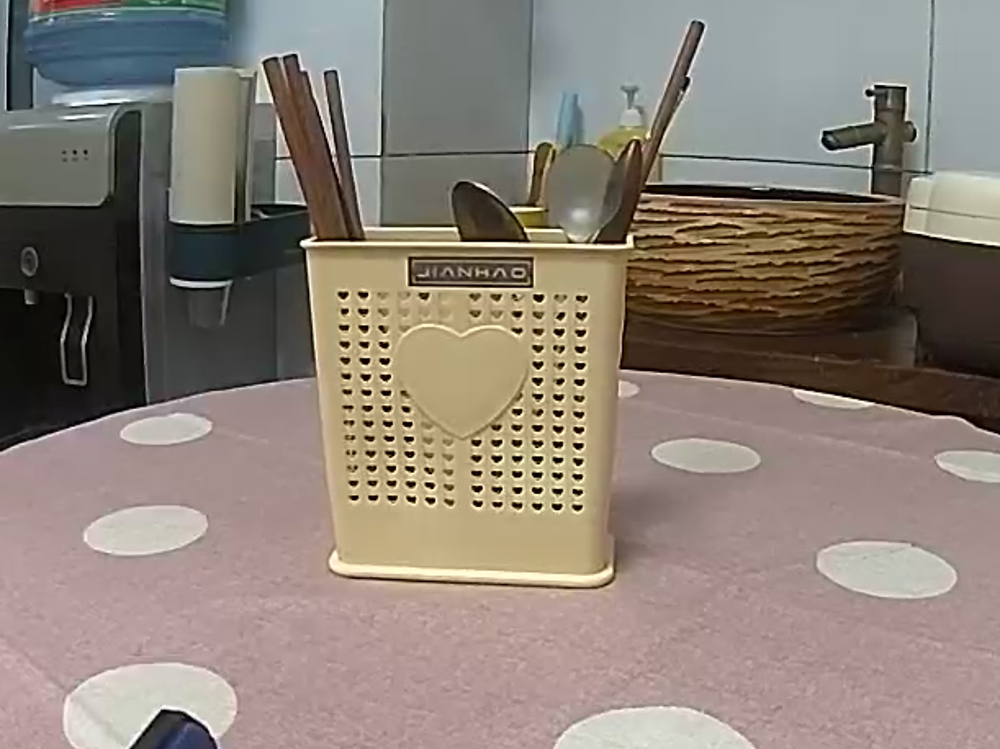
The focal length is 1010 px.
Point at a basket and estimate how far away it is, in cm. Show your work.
Position in the image: (465, 363)
Edge pixels: (319, 398), (614, 411)
Size in the image = √((614 - 319)² + (411 - 398)²) = 295 px
Physical size ≈ 13.0 cm
Depth = focal length · physical size / size in the image = 1010 · 13.0 / 295 = 44.5 cm
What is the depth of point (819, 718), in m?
0.350
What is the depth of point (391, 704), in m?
0.353
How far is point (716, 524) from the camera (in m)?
0.534
